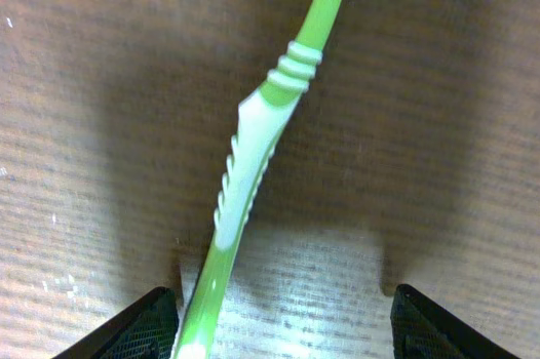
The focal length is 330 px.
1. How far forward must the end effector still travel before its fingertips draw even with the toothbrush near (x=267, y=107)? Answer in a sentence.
Along the tool axis, the toothbrush near (x=267, y=107) sits beyond the tool tip by 0.8 cm.
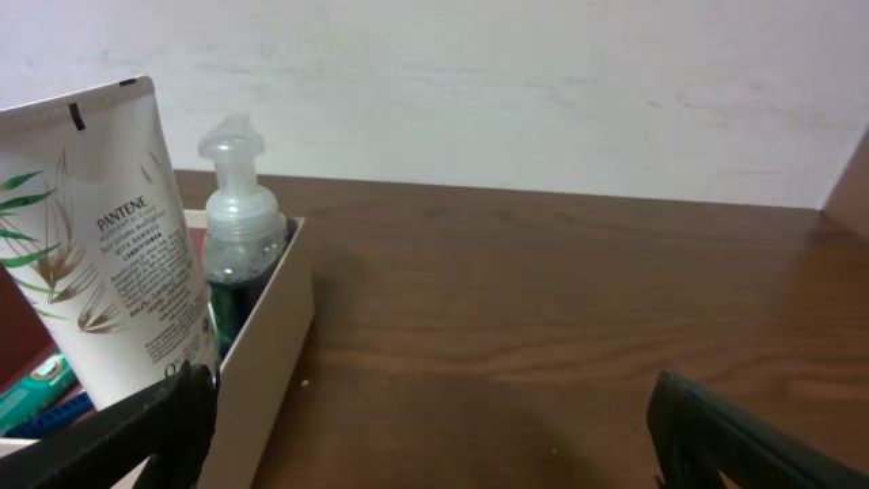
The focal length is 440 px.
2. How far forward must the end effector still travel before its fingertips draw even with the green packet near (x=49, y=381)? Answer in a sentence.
Along the tool axis, the green packet near (x=49, y=381) sits beyond the tool tip by 14.5 cm.
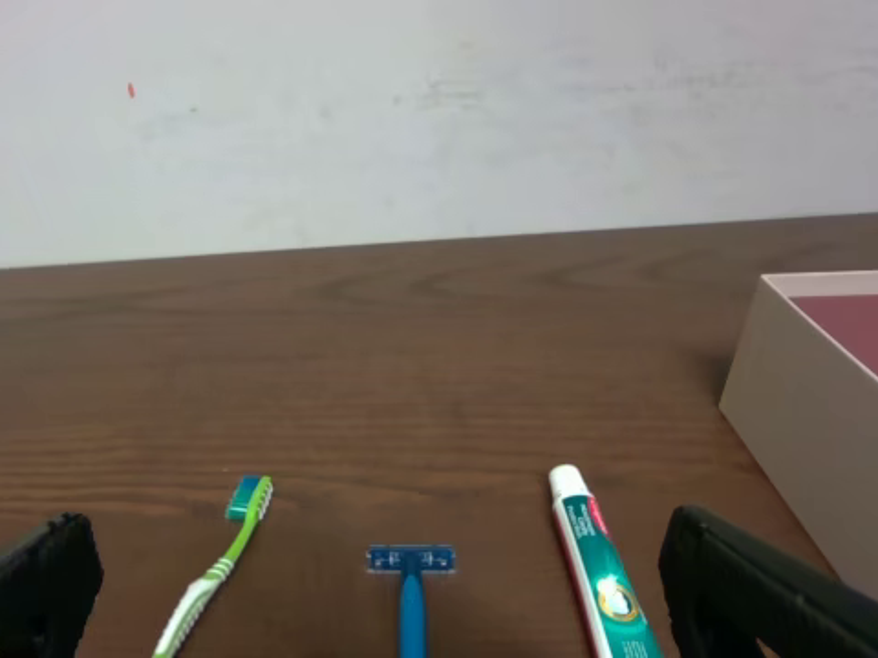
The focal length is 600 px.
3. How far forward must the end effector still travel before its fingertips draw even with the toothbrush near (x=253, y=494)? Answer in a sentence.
Along the tool axis, the toothbrush near (x=253, y=494) sits beyond the tool tip by 17.7 cm.
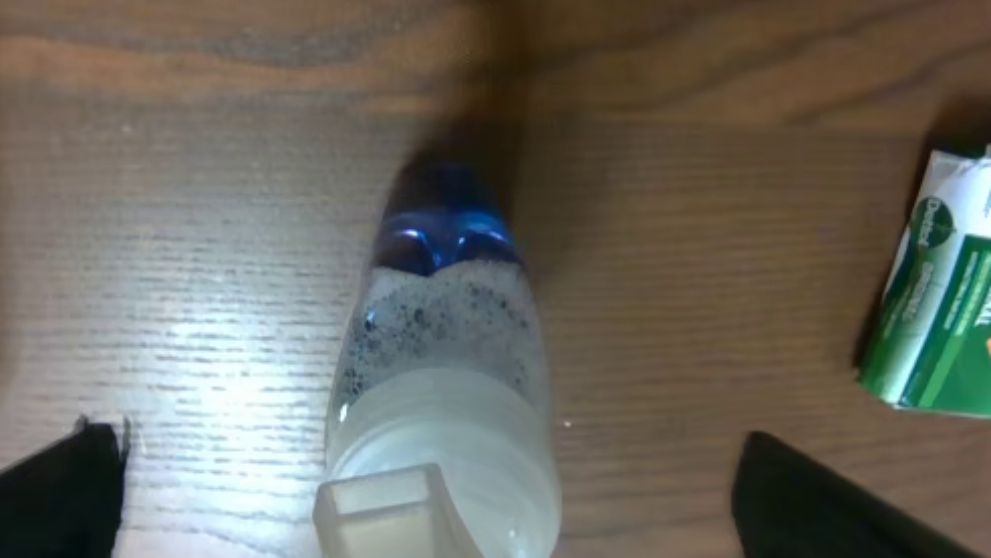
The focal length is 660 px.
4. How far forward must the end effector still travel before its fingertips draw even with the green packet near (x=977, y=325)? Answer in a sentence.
Along the tool axis, the green packet near (x=977, y=325) sits beyond the tool tip by 10.4 cm.
